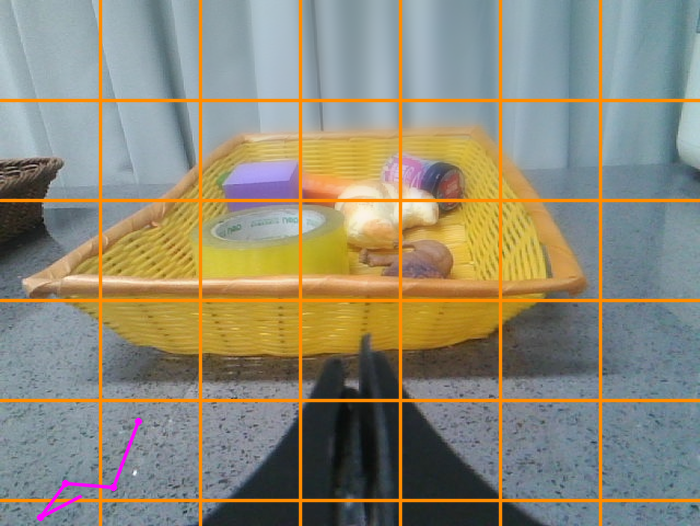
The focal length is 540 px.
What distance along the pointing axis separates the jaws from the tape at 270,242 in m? approx. 0.227 m
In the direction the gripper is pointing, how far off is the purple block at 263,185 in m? approx. 0.361 m
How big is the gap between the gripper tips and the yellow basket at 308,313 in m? approx. 0.171 m
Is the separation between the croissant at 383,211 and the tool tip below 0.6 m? yes
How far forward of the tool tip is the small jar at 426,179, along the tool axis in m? approx. 0.409 m
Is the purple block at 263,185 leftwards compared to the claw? yes
